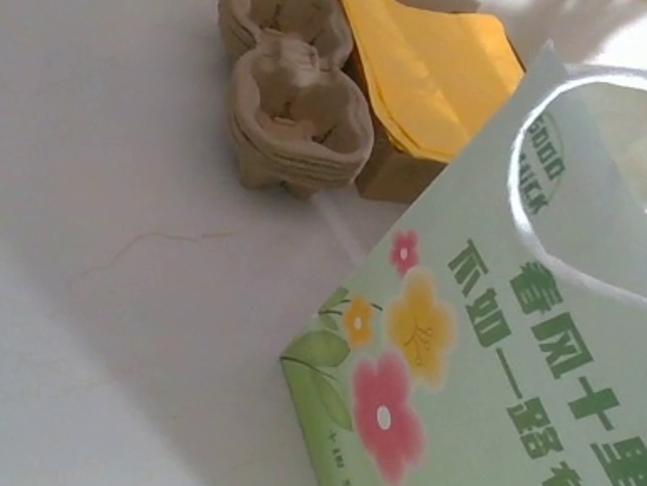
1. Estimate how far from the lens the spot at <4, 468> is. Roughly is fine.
It's 32 cm away.
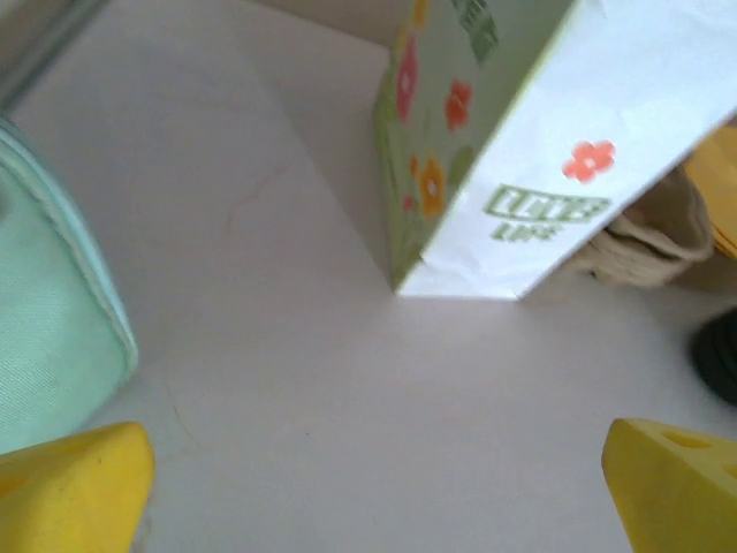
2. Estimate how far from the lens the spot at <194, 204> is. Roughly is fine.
It's 35 cm away.
